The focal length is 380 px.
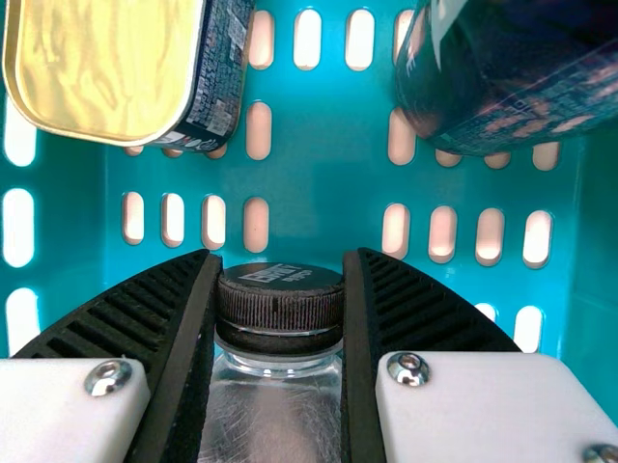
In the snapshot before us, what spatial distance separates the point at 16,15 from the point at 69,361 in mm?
99

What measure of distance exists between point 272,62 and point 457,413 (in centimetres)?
13.4

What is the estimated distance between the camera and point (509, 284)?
0.15 m

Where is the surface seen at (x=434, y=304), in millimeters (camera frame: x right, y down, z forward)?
(32, 20, 96)

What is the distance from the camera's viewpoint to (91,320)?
85mm

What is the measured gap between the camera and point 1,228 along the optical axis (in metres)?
0.12

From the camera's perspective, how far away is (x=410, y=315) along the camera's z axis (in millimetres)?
91

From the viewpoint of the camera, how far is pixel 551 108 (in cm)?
6.8

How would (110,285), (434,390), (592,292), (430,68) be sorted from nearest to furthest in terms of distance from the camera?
(434,390), (430,68), (592,292), (110,285)

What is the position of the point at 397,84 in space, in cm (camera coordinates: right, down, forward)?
(3.2, -5.1, 13.4)

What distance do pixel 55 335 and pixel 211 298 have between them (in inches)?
1.44

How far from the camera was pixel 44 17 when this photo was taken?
0.343 ft

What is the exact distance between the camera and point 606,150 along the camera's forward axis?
12.9cm

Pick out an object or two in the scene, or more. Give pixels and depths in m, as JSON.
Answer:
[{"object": "dark package", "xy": [507, 77], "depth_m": 0.066}, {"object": "yellowish lid", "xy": [106, 68], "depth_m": 0.104}, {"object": "coffee bottle", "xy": [280, 301], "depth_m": 0.102}]

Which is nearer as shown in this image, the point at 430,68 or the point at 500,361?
the point at 500,361

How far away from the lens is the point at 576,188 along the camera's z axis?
140 millimetres

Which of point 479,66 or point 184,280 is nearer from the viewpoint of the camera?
point 479,66

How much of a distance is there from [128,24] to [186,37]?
0.057 ft
